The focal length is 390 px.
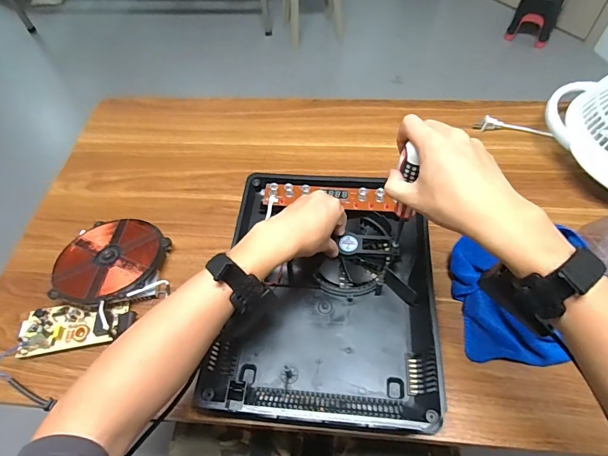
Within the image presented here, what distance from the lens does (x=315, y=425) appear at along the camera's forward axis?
461mm

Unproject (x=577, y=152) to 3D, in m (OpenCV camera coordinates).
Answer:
(0.430, -0.119, 0.616)

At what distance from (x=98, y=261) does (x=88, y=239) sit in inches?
2.10

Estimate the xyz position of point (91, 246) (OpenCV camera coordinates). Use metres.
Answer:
(-0.326, 0.028, 0.600)

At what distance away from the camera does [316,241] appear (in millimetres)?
446

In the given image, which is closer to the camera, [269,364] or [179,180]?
[269,364]

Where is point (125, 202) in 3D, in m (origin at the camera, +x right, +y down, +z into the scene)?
(-0.304, -0.044, 0.667)

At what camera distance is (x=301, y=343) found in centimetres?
50.1

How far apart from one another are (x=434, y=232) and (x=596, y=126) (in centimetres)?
29.4

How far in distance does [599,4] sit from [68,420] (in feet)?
9.231

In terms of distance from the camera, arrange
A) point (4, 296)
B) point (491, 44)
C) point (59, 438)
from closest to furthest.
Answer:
1. point (59, 438)
2. point (4, 296)
3. point (491, 44)

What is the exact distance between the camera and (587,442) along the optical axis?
434mm

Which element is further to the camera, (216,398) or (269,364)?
(269,364)

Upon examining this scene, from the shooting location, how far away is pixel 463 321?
0.517 meters

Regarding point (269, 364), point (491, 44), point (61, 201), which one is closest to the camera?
point (269, 364)

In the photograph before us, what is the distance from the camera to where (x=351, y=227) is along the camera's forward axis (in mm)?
592

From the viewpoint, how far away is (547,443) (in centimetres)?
43.8

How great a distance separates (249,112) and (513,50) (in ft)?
6.733

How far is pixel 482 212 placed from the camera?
32.6 cm

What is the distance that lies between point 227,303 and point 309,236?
119 millimetres

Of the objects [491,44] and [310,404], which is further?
[491,44]

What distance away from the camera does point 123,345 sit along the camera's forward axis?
339 mm

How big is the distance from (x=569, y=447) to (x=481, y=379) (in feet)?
0.359
